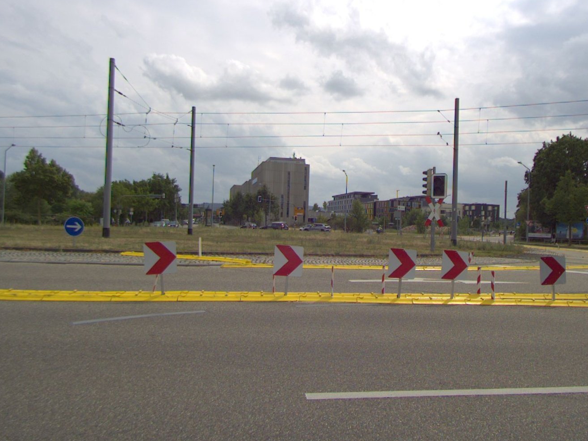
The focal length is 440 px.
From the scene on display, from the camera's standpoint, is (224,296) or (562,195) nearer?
(224,296)

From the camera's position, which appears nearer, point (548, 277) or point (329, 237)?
point (548, 277)

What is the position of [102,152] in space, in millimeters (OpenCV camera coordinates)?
(-9513, -3258, 22771)

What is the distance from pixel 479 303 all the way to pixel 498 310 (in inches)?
16.8

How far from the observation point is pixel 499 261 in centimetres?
1558

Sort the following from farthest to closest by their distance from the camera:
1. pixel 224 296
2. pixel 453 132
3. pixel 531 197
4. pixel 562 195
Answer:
pixel 531 197 → pixel 562 195 → pixel 453 132 → pixel 224 296

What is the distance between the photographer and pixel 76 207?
80.4 metres

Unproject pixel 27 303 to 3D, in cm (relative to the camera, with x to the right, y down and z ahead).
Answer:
(-404, 122, 703)

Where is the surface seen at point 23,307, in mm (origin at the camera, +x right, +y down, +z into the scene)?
(-4023, 1245, 6902)

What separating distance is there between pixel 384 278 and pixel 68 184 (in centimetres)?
6804

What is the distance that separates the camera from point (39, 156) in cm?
6363

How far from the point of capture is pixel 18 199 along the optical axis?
203 ft

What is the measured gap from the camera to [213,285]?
910 centimetres

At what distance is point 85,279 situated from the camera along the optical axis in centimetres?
945

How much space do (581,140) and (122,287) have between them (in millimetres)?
77030

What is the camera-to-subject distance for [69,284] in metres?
8.89

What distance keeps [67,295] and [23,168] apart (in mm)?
63894

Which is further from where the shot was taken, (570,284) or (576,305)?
(570,284)

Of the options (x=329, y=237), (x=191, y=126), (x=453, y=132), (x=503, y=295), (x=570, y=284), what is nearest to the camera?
(x=503, y=295)

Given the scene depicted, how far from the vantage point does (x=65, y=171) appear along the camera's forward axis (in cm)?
6550

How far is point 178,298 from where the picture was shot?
7198 millimetres

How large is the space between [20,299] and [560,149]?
7214 centimetres

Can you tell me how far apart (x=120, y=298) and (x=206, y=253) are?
6576 mm
